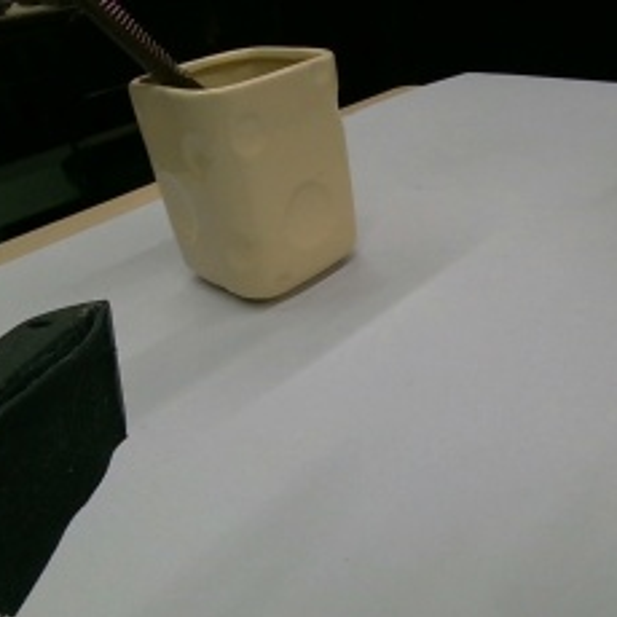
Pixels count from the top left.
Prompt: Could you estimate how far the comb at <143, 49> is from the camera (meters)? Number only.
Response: 0.253

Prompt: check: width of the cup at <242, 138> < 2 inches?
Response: no

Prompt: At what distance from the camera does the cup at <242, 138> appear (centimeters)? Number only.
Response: 25.6

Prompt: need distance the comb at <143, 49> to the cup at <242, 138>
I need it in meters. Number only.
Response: 0.058

